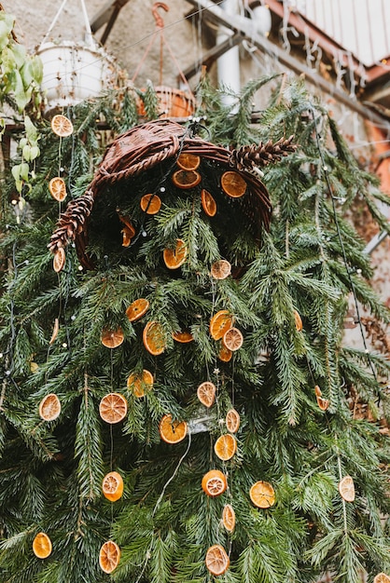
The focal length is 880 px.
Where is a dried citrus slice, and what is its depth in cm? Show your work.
Position in the image: (154, 338)
Opposite edges: (151, 321), (156, 356)
Size in the image = sqrt((156 - 151)**2 + (356 - 321)**2) = 35 px
Real size ~ 6.3 cm
Distance from the camera = focal length * real size / size in the image = 880 * 6.3 / 35 = 158.4 cm
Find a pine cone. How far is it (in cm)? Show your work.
Position in the image: (261, 154)
Opposite edges: (229, 162), (297, 144)
Size in the image = sqrt((297 - 229)**2 + (162 - 144)**2) = 70 px
Real size ~ 12.2 cm
Distance from the camera = focal length * real size / size in the image = 880 * 12.2 / 70 = 153.4 cm
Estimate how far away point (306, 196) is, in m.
1.920
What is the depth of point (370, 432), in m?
1.766
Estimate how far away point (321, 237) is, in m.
1.865
